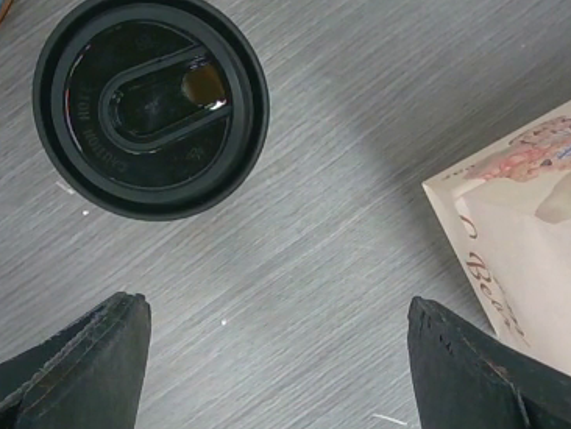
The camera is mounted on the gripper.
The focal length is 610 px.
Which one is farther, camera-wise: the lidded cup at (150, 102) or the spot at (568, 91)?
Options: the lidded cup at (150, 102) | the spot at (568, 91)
the spot at (568, 91)
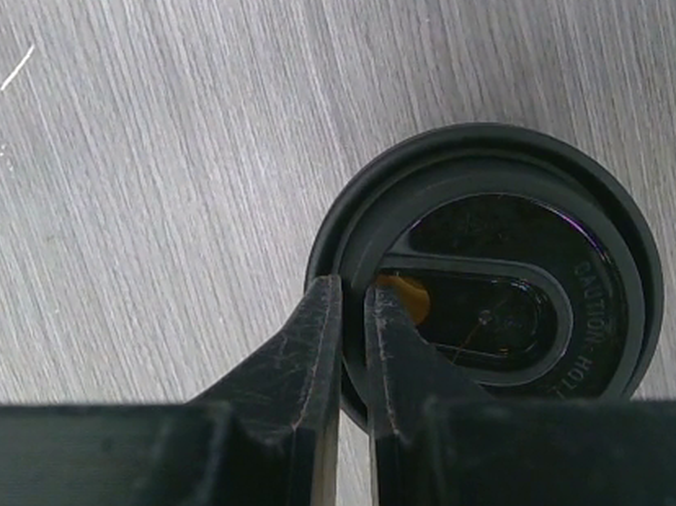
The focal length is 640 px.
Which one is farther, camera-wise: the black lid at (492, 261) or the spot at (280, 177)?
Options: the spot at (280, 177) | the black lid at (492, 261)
the spot at (280, 177)
